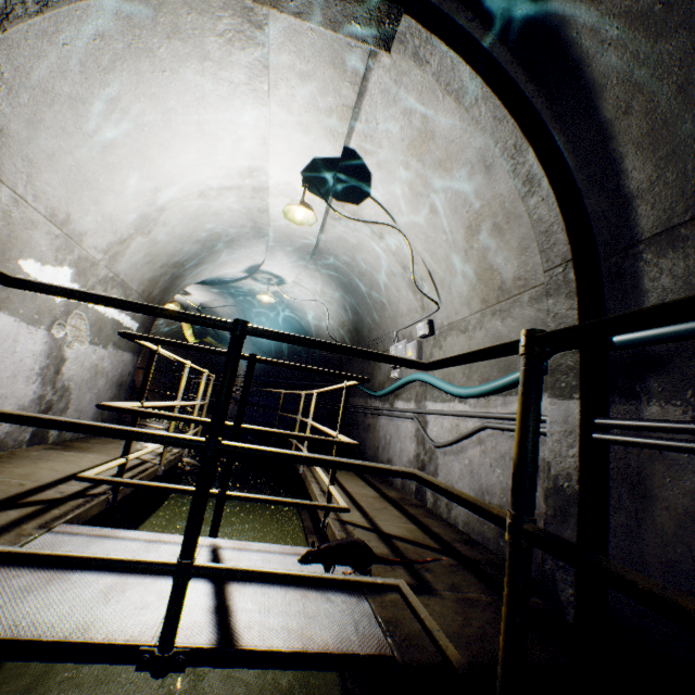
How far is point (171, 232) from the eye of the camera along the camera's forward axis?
16.8ft

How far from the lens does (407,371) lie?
5645 millimetres

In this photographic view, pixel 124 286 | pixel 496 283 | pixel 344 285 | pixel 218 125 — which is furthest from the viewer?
pixel 344 285

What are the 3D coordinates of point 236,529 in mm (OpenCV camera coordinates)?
(-1654, 2703, 5164)

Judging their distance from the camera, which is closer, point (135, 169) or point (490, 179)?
point (490, 179)

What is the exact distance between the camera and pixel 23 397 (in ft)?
11.8

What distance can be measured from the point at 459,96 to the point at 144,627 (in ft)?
11.8

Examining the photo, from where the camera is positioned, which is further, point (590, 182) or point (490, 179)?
point (490, 179)

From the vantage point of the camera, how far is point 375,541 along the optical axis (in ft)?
8.98

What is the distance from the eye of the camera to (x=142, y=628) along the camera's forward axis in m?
1.36

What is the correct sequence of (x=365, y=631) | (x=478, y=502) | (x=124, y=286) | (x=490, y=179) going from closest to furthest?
1. (x=478, y=502)
2. (x=365, y=631)
3. (x=490, y=179)
4. (x=124, y=286)

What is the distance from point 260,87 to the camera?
11.0 ft

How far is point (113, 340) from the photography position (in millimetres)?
5219

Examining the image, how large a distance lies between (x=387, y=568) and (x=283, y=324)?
869 centimetres

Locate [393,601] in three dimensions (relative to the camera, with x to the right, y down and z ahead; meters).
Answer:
(0.25, 1.36, 1.87)

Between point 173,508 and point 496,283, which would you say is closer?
point 496,283

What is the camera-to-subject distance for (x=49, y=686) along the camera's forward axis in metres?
2.13

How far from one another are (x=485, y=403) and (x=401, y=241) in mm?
2469

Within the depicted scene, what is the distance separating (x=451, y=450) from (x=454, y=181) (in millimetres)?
2858

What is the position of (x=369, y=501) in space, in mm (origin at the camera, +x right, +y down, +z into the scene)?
(259, 1788, 4043)

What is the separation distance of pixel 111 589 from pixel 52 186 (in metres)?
3.38

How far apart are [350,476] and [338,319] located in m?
3.97

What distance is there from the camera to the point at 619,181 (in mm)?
2180
